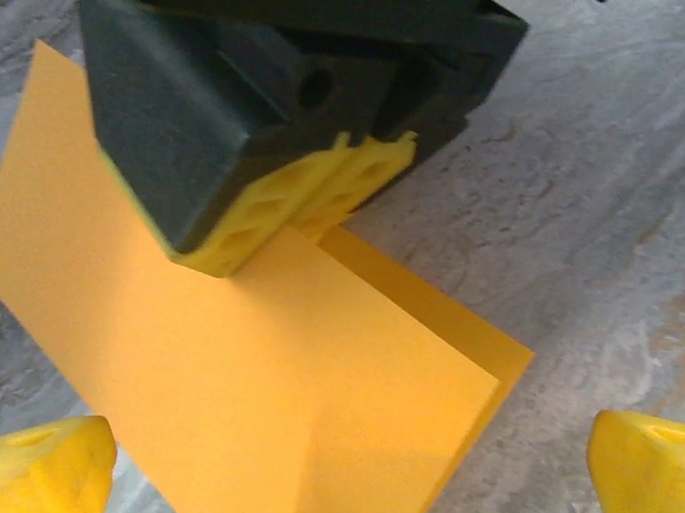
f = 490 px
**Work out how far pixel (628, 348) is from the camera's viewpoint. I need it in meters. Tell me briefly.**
The camera depth at pixel (628, 348) is 0.120 meters.

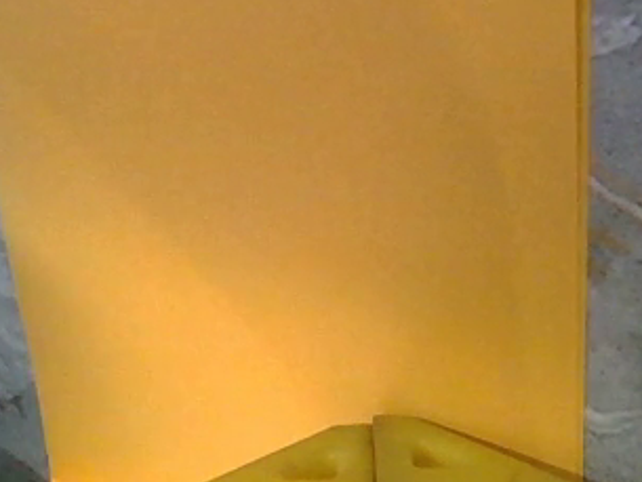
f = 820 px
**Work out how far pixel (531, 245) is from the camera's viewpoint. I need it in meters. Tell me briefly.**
The camera depth at pixel (531, 245) is 0.076 meters.

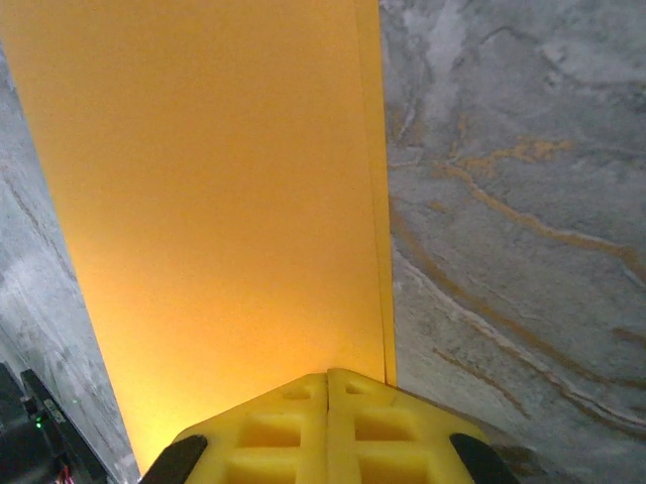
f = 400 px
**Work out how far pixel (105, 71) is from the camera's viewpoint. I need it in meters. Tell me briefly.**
The camera depth at pixel (105, 71) is 0.120 meters.

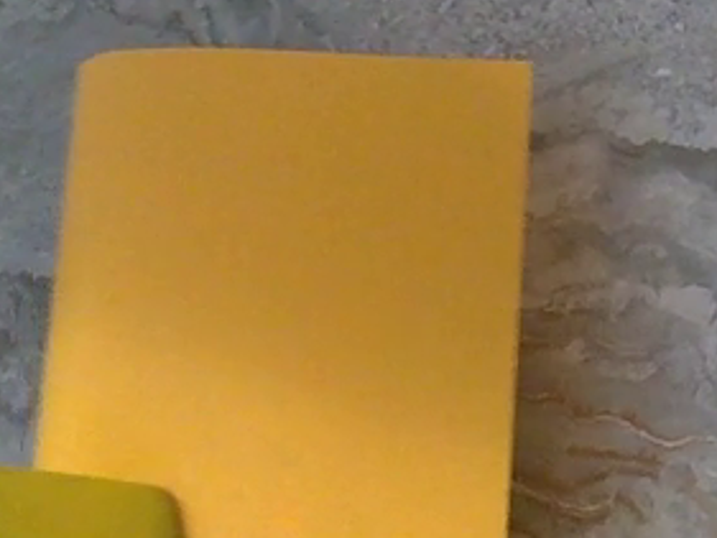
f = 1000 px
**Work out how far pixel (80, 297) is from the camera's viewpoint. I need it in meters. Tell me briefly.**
The camera depth at pixel (80, 297) is 0.192 meters.

